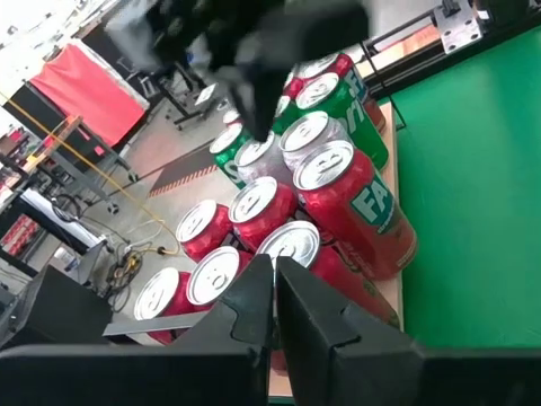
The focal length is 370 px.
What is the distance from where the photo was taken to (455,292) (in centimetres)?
34.5

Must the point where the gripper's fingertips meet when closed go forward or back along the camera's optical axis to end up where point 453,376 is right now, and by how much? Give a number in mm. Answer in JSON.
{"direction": "back", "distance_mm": 74}

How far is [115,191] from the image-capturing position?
170.64 inches

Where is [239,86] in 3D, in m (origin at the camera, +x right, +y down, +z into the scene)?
(-0.023, -0.085, 0.266)

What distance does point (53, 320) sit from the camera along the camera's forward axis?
1984mm

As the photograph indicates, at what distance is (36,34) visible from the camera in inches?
185.06

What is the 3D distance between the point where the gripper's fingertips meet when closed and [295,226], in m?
0.159

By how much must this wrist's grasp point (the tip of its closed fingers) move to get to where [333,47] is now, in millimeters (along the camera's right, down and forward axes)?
(32, -102, 87)

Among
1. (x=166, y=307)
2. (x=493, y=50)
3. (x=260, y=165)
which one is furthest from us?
(x=493, y=50)

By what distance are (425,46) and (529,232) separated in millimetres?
411

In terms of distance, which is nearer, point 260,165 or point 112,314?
point 260,165

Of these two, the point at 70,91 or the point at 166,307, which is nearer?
the point at 166,307

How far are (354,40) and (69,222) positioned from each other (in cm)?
341.4

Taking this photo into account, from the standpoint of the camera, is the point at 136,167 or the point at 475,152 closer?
the point at 475,152

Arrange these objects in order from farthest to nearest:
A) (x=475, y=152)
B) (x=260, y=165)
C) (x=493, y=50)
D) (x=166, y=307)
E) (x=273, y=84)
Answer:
(x=493, y=50)
(x=475, y=152)
(x=260, y=165)
(x=166, y=307)
(x=273, y=84)

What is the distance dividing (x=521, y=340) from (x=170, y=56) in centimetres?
32.4

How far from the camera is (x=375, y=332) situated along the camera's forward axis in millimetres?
63

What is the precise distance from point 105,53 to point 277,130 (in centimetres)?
558.6

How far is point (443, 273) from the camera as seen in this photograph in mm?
365

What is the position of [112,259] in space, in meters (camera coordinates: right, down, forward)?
(-1.399, 0.502, 3.097)

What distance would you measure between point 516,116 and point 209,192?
2.566m

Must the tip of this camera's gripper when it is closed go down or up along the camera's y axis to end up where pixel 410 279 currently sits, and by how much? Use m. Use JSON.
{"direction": "down", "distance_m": 0.057}

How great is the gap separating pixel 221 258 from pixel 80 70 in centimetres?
563.2

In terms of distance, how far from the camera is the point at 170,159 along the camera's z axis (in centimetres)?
397.2

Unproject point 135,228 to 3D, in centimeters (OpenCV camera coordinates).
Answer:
(-125.8, 23.6, 329.7)

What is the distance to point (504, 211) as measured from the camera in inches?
14.61

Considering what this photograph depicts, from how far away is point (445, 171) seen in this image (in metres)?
0.450
